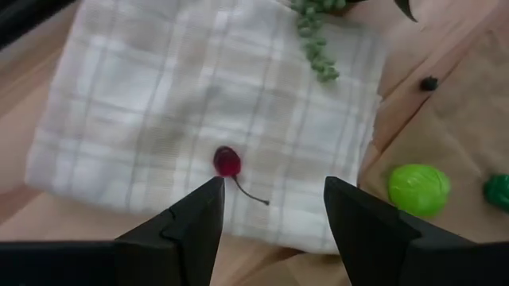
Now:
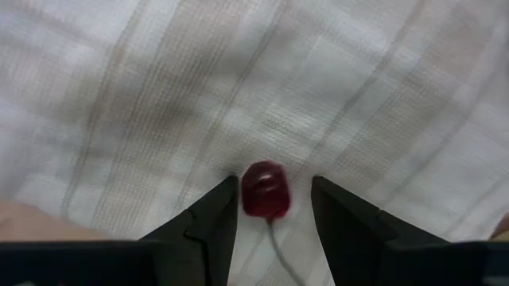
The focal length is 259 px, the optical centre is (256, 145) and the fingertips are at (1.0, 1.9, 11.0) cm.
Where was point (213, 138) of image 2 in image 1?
[196, 143]
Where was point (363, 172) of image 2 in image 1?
[275, 141]
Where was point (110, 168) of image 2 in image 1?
[148, 171]
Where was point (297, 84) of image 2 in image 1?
[228, 108]
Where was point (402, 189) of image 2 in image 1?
[296, 144]
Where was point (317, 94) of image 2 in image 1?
[239, 110]
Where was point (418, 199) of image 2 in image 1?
[307, 148]
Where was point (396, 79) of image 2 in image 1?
[270, 94]
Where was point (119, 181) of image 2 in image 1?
[153, 177]
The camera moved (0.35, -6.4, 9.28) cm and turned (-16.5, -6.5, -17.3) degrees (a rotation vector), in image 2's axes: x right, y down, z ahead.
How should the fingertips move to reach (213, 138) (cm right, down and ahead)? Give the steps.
Match in image 1: (196, 143)
Lens distortion: small
Corrected for the turn = (196, 143) rotated by (16.5, 6.5, 17.3) degrees = (239, 54)
Disparity in y = 54 - 138 = -84 px
Pixels from centre = 54 - 145 = -91 px
Depth = (focal length × move down - pixels from centre × move ahead) / disparity = (259 × (-6.4) - (-91) × 9.28) / (-84) = (-1657.6 - (-844.48)) / (-84) = -813.12 / (-84) = 9.7 cm
Right of the camera = (x - centre x) × depth / focal length = (213 - 256) × 9.7 / 259 = -1.6 cm
Down from the camera = (y - centre y) × depth / focal length = (138 - 145) × 9.7 / 259 = -0.3 cm
From the fingertips = (right, down, depth) - fingertips = (-1.6, -0.3, 9.7) - (1.0, 1.9, 11.0) = (-2.6, -2.2, -1.3) cm
Would closing now pinch that exact spot? no
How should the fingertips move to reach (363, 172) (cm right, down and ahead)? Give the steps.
Match in image 1: (275, 141)
Lens distortion: small
Corrected for the turn = (275, 141) rotated by (16.5, 6.5, 17.3) degrees = (318, 75)
Disparity in y = 75 - 172 = -97 px
Pixels from centre = 75 - 145 = -70 px
Depth = (focal length × move down - pixels from centre × move ahead) / disparity = (259 × (-6.4) - (-70) × 9.28) / (-97) = (-1657.6 - (-649.6)) / (-97) = -1008 / (-97) = 10.4 cm
Right of the camera = (x - centre x) × depth / focal length = (363 - 256) × 10.4 / 259 = 4.3 cm
Down from the camera = (y - centre y) × depth / focal length = (172 - 145) × 10.4 / 259 = 1.1 cm
From the fingertips = (right, down, depth) - fingertips = (4.3, 1.1, 10.4) - (1.0, 1.9, 11.0) = (3.3, -0.8, -0.6) cm
Would closing now pinch that exact spot? maybe
